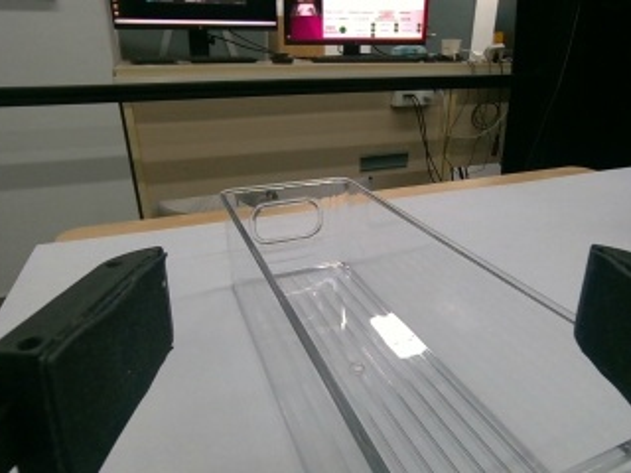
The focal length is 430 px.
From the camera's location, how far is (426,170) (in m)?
1.760

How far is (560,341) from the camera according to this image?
0.536ft

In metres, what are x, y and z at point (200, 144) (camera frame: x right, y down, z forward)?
(-0.384, -0.306, 1.435)

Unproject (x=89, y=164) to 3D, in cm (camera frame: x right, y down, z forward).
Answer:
(-68.4, -21.8, 130.9)

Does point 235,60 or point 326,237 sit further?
point 235,60

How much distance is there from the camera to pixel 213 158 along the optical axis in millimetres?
1471

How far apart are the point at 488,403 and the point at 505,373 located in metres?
0.021

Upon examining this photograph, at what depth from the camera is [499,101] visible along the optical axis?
1730 millimetres

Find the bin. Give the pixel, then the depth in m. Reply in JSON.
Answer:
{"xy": [381, 326], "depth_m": 0.275}

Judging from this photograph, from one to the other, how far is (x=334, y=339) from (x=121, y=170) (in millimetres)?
1275

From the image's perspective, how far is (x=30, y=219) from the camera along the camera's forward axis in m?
1.312

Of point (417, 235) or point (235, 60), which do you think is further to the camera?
point (235, 60)

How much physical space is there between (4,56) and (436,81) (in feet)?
3.862

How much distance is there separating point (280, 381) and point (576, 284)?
0.244 meters

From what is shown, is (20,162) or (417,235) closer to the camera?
(417,235)

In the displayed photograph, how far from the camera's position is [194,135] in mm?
1417

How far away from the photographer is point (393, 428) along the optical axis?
0.201m

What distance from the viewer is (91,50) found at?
118.8cm
